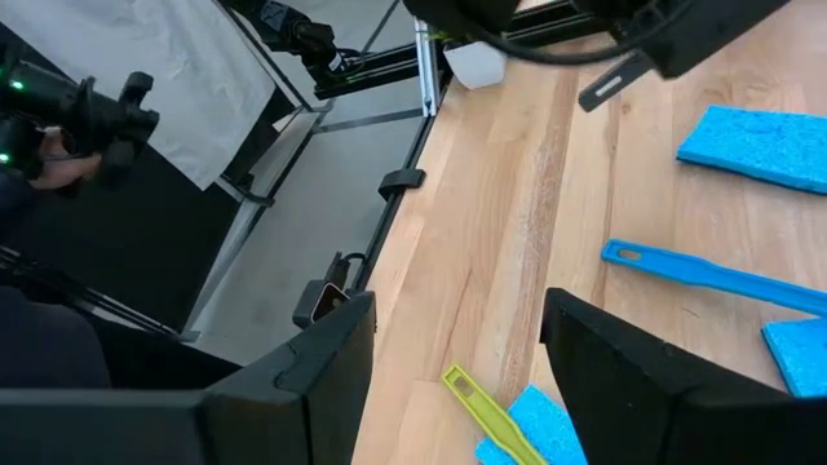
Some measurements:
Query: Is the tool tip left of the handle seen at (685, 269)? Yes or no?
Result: yes
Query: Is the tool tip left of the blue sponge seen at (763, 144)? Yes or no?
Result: yes
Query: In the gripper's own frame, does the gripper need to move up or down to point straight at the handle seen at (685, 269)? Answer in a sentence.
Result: For pointing at the handle seen at (685, 269), the required vertical shift in the end effector's frame is down.
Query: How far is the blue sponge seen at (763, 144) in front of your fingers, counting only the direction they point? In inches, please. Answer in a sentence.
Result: Along the tool axis, the blue sponge seen at (763, 144) sits beyond the tool tip by 9.1 in.
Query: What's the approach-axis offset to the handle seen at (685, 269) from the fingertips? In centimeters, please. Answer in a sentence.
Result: Projected onto the approach axis, the distance from the fingertips to the handle seen at (685, 269) comes to 16.6 cm.
